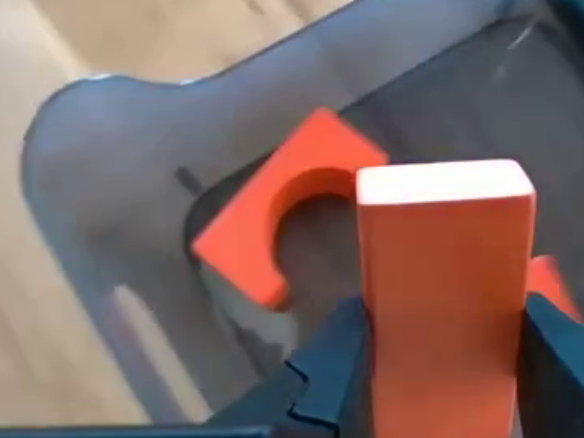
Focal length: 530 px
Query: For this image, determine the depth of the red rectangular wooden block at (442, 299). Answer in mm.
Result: 90
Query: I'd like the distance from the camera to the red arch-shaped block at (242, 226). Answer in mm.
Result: 166
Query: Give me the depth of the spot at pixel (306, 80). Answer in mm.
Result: 200
